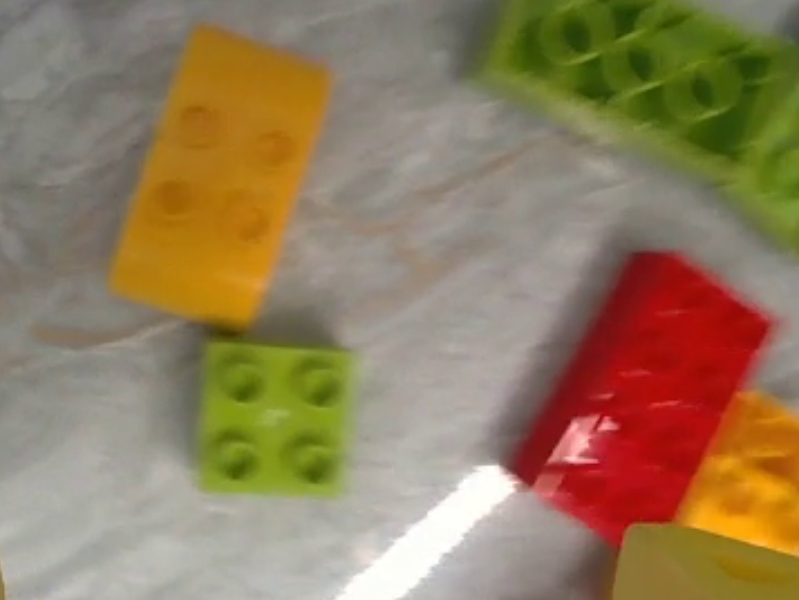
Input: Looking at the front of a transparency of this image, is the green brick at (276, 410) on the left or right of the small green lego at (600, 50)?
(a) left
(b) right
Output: (a)
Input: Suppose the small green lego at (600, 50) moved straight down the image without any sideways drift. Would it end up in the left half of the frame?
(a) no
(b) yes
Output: (a)
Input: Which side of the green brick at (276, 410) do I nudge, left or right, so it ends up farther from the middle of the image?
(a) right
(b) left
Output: (a)
